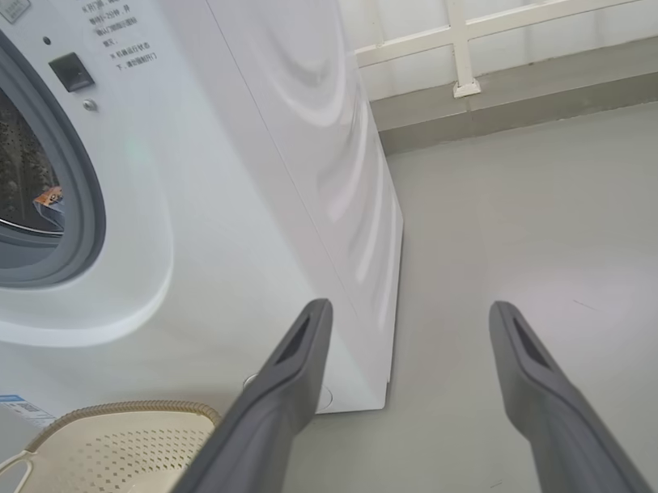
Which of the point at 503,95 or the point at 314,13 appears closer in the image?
the point at 314,13

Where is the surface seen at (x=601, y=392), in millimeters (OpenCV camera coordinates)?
(304, 165, 395)

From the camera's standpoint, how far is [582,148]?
756mm

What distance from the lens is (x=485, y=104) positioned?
914 millimetres

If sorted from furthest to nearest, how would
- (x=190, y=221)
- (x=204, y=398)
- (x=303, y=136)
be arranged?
(x=204, y=398), (x=303, y=136), (x=190, y=221)

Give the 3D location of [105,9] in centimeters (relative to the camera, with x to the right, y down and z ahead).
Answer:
(-12.4, -13.3, 23.6)

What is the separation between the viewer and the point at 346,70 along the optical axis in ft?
1.80

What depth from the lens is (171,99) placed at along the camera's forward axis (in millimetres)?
263

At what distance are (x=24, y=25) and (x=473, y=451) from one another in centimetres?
52.2

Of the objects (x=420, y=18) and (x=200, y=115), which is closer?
(x=200, y=115)

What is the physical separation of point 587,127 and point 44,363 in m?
1.05

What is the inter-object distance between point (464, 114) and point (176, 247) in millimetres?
787

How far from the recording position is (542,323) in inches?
19.34

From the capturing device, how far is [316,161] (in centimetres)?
39.8

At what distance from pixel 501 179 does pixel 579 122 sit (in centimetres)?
27.7

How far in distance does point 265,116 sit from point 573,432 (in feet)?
0.99

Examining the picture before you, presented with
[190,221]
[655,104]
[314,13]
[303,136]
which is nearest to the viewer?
[190,221]

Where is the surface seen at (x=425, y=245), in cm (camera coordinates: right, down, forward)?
(17.8, -0.3, 71.4)

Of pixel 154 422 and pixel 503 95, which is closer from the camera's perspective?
pixel 154 422

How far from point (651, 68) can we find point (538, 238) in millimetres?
572

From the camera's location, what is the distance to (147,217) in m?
0.35

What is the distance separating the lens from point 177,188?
31.0 cm

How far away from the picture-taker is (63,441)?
1.720ft
